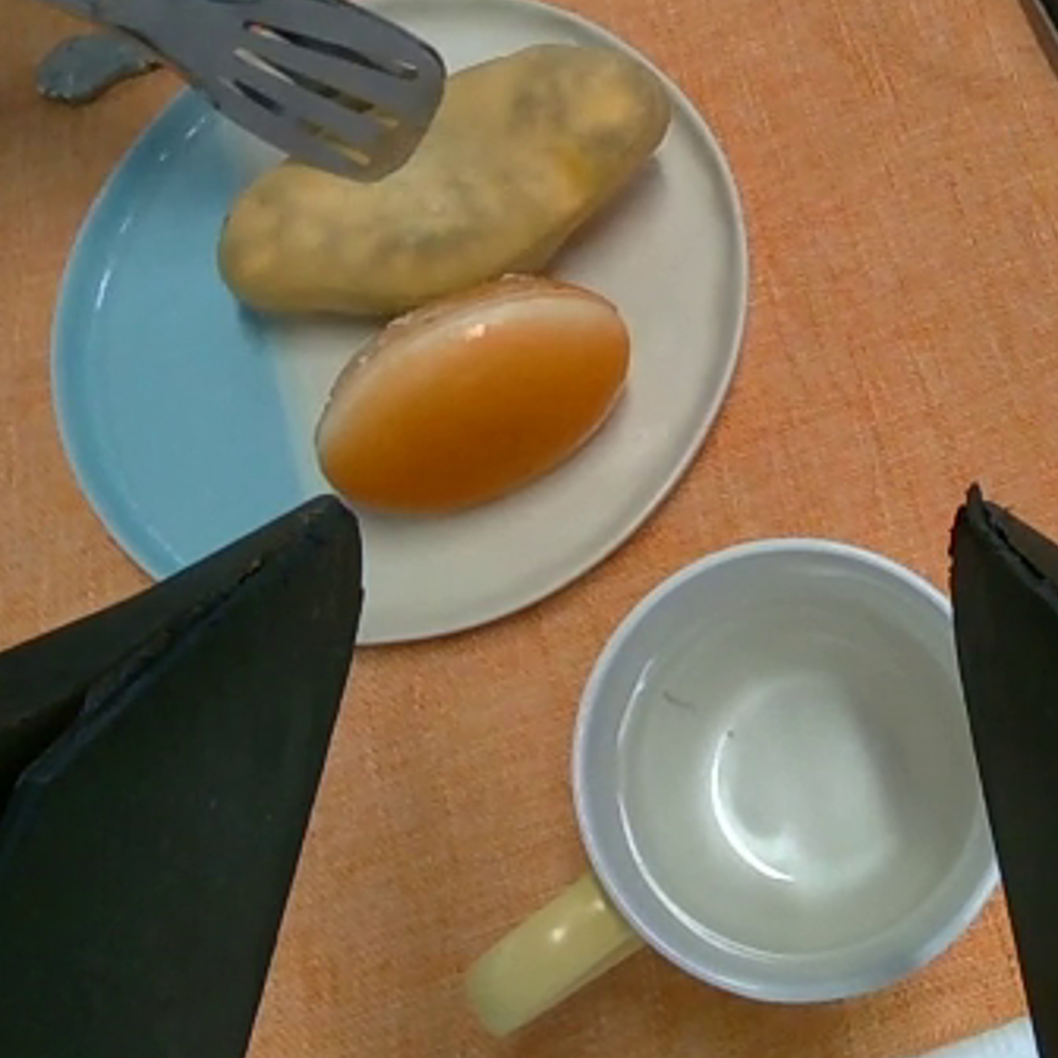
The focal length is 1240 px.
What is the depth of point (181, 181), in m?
0.387
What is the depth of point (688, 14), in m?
0.396
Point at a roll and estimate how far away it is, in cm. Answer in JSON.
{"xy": [477, 398], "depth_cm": 30.4}
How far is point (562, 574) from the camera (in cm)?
32.8
